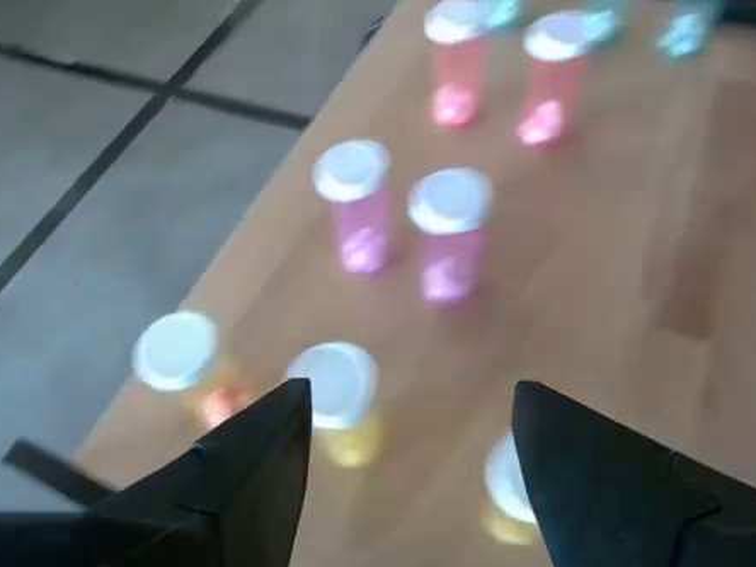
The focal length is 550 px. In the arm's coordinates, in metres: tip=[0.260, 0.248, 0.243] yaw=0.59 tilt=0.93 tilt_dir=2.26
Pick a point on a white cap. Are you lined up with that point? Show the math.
White cap: pixel (450, 196)
Where the gripper would land if it went straight down: (441, 526)
Gap right in the image: about 0.012 m
Gap up in the image: about 0.101 m
Image right, in the arm's axes = (cos(yaw), sin(yaw)) = (cos(0.59), sin(0.59)) = (0.831, 0.556)
Image up, in the arm's axes = (-sin(yaw), cos(yaw)) = (-0.556, 0.831)
Move = gap right * image right + gap up * image up = 0.012 * (0.831, 0.556) + 0.101 * (-0.556, 0.831) = (-0.046, 0.091) m
Goal = tip + move = (0.260, 0.248) + (-0.046, 0.091) = (0.214, 0.339) m
Distance to move = sqrt((-0.046)^2 + 0.091^2) = 0.102 m
Lined up (within 0.02 m)? 0.102 >= 0.02, so no
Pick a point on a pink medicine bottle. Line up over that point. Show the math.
Pink medicine bottle: pixel (455, 26)
Where the gripper would land if it went straight down: (441, 526)
Gap right in the image: about 0.023 m
Gap up in the image: about 0.213 m
Image right, in the arm's axes = (cos(yaw), sin(yaw)) = (cos(0.59), sin(0.59)) = (0.831, 0.556)
Image up, in the arm's axes = (-sin(yaw), cos(yaw)) = (-0.556, 0.831)
Move = gap right * image right + gap up * image up = 0.023 * (0.831, 0.556) + 0.213 * (-0.556, 0.831) = (-0.099, 0.190) m
Goal = tip + move = (0.260, 0.248) + (-0.099, 0.190) = (0.161, 0.438) m
Distance to move = sqrt((-0.099)^2 + 0.190^2) = 0.214 m
Lined up before moving (within 0.02 m)? 0.214 >= 0.02, so no
